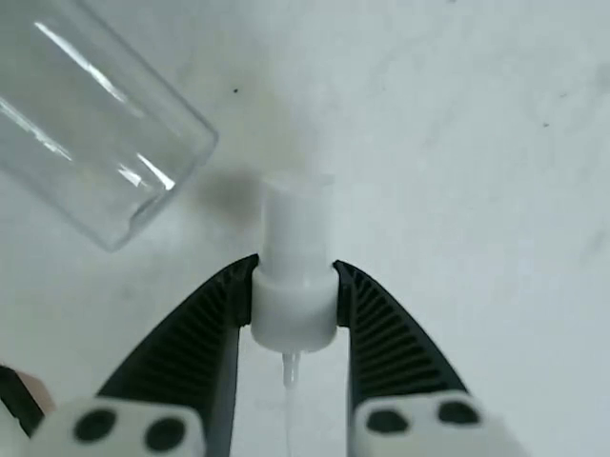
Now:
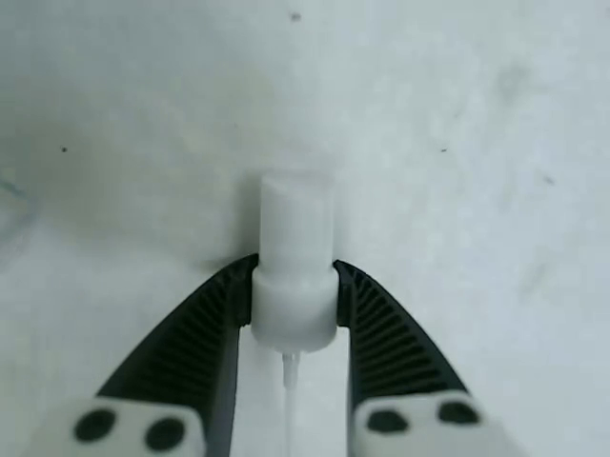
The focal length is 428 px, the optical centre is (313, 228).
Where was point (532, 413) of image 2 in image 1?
[565, 376]
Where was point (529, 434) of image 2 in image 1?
[559, 396]
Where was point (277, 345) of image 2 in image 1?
moved
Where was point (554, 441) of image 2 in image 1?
[578, 403]
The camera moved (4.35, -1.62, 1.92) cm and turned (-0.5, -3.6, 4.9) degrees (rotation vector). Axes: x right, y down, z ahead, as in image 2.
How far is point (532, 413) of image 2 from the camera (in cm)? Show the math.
Same point in image 1: (565, 376)
Lens distortion: small
With the camera's turn undone = (565, 376) rotated by (0.5, 3.6, -4.9) degrees = (614, 354)
Shift in x = 614 - 532 = 82 px
Pixels from centre = 614 - 313 = 301 px
Depth = (focal length · move right - pixels from centre · move ahead) / shift = (428 · 4.35 - 301 · 1.92) / 82 = (1861.8 - 577.92) / 82 = 1283.88 / 82 = 15.7 cm
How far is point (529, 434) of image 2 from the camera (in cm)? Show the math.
Same point in image 1: (559, 396)
Lens distortion: small
With the camera's turn undone = (559, 396) rotated by (0.5, 3.6, -4.9) degrees = (609, 375)
Shift in x = 609 - 529 = 80 px
Pixels from centre = 609 - 313 = 296 px
Depth = (focal length · move right - pixels from centre · move ahead) / shift = (428 · 4.35 - 296 · 1.92) / 80 = (1861.8 - 568.32) / 80 = 1293.48 / 80 = 16.2 cm
